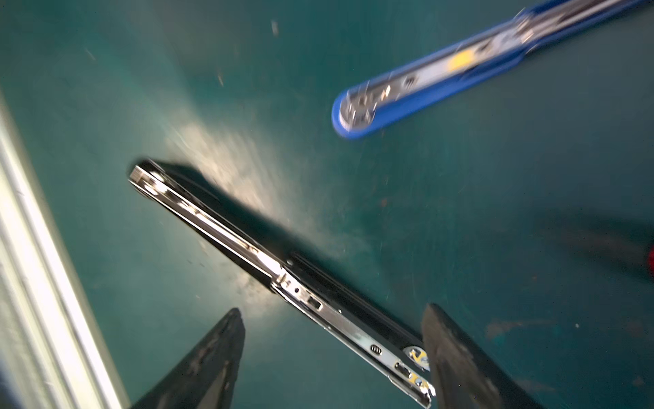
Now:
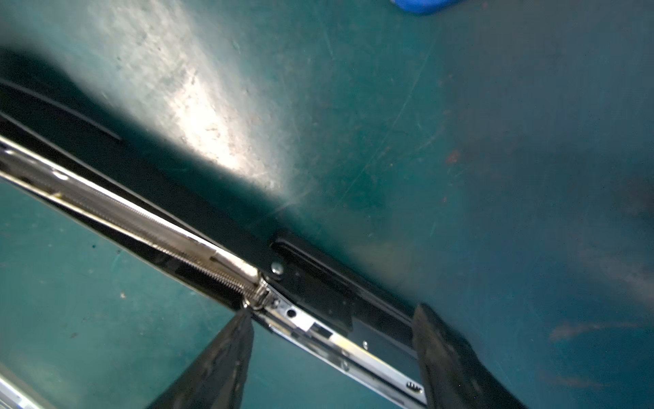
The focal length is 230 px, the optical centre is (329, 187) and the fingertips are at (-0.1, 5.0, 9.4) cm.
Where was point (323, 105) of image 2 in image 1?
[314, 180]
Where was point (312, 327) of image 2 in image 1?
[309, 299]
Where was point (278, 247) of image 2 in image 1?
[292, 256]
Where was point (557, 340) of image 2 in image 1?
[492, 336]
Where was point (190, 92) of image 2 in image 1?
[252, 178]
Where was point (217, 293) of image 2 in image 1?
[258, 274]
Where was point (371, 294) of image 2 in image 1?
[346, 288]
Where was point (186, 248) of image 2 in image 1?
[245, 249]
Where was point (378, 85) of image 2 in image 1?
[339, 169]
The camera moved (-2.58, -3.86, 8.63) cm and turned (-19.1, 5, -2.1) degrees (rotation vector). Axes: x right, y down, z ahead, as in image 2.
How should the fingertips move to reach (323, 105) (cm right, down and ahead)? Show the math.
Same point in image 1: (314, 180)
Lens distortion: small
With the camera's turn undone = (314, 180) rotated by (19.1, -5, 2.1) degrees = (293, 98)
Parallax in x = 293 − 323 = -30 px
Pixels from centre = 293 − 329 = -36 px
Depth = (focal length × move right − pixels from centre × move ahead) ÷ parallax = (230 × (-2.58) − (-36) × 8.63) ÷ (-30) = (-593.4 − (-310.68)) ÷ (-30) = -282.72 ÷ (-30) = 9.4 cm
Right of the camera ≈ -0.2 cm
Down from the camera ≈ -3.1 cm
From the fingertips = (right, down, depth) − fingertips = (-0.2, -3.1, 9.4) − (-0.1, 5.0, 9.4) = (-0.1, -8.1, 0.0) cm
Between the fingers? no
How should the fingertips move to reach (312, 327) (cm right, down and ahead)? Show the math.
Same point in image 1: (309, 299)
Lens distortion: small
With the camera's turn undone = (309, 299) rotated by (19.1, -5, 2.1) degrees = (289, 214)
Parallax in y = 214 − 327 = -113 px
Pixels from centre = 214 − 187 = 27 px
Depth = (focal length × move down − pixels from centre × move ahead) ÷ parallax = (230 × (-3.86) − 27 × 8.63) ÷ (-113) = (-887.8 − 233.01) ÷ (-113) = -1120.81 ÷ (-113) = 9.9 cm
Right of the camera ≈ -0.7 cm
Down from the camera ≈ 5.6 cm
From the fingertips = (right, down, depth) − fingertips = (-0.7, 5.6, 9.9) − (-0.1, 5.0, 9.4) = (-0.6, 0.6, 0.5) cm
Between the fingers? yes
